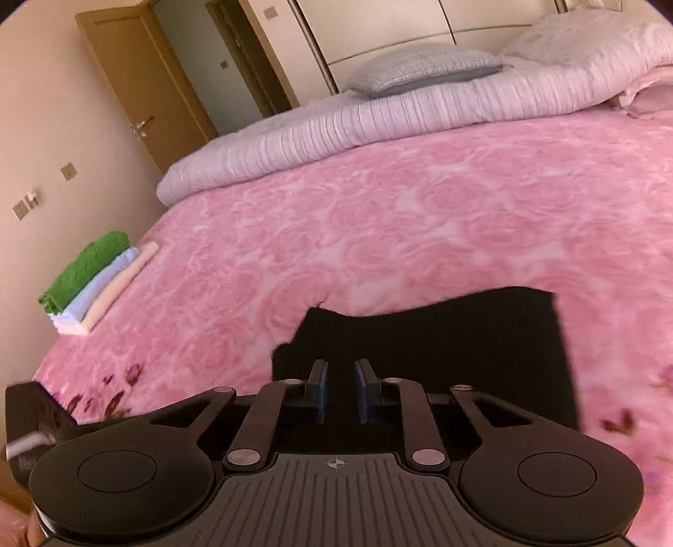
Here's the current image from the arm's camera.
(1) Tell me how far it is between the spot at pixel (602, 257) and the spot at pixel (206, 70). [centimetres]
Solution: 370.6
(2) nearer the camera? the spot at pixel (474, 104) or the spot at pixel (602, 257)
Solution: spot at pixel (602, 257)
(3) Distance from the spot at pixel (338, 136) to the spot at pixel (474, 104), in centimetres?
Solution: 34.2
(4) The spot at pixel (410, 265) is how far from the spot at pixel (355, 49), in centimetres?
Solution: 198.5
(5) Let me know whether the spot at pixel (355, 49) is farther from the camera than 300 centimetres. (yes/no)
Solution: no
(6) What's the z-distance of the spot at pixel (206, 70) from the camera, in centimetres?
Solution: 254.6
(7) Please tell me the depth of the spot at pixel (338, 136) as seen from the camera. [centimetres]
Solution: 71.2
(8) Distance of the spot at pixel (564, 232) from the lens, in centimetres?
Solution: 29.5
